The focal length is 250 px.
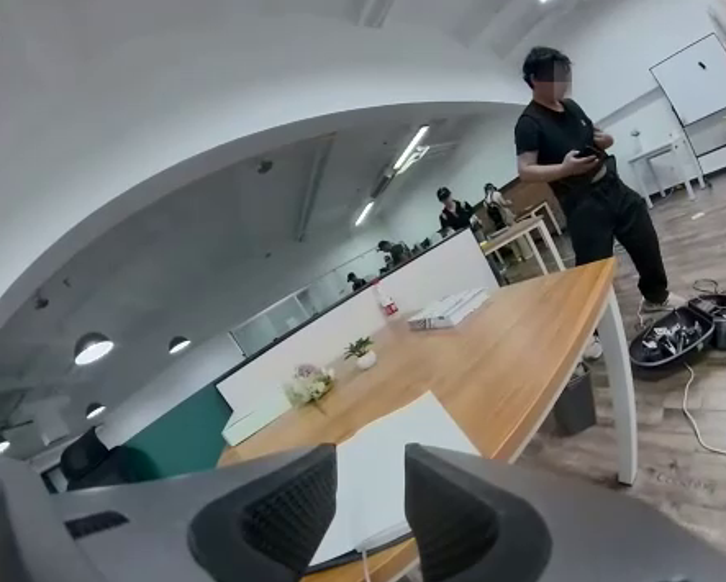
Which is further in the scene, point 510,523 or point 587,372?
point 587,372

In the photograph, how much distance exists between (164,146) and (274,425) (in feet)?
5.282

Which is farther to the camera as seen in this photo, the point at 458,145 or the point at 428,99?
the point at 458,145

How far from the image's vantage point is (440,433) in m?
0.256

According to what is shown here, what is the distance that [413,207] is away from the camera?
553.3 centimetres

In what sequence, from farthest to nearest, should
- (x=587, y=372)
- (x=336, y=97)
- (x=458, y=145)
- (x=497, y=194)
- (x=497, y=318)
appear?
(x=458, y=145) → (x=497, y=194) → (x=336, y=97) → (x=587, y=372) → (x=497, y=318)

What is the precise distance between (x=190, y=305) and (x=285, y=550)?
5.437 m

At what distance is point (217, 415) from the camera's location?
0.943 m

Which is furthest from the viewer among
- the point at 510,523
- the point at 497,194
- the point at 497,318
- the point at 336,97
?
the point at 497,194

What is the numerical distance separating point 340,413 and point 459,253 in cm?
133.0

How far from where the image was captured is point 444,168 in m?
5.004

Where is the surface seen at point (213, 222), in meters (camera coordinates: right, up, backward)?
(-2.296, 1.110, -3.532)

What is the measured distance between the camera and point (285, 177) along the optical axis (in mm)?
3828

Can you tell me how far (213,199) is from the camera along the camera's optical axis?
316.2 centimetres

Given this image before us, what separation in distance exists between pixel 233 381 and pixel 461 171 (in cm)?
540.4

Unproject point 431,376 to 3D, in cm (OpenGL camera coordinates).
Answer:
(12.8, -15.7, -43.2)

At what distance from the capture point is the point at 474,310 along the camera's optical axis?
65.2cm

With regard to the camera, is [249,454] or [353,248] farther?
[353,248]

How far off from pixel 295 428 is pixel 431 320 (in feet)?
1.575

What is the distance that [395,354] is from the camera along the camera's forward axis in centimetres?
68.4

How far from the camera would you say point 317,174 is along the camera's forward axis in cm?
415.8

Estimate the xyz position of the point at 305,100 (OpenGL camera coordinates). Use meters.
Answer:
(-0.402, 1.344, -1.542)

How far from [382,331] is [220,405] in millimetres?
817
